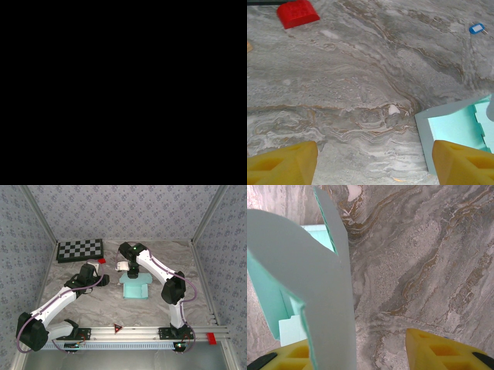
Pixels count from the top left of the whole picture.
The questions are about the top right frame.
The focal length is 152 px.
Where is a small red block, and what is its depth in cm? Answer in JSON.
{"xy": [297, 13], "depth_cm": 25.0}
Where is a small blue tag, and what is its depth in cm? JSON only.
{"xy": [477, 28], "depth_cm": 40.2}
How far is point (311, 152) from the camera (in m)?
0.09
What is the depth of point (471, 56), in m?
0.37
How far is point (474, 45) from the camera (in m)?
0.39
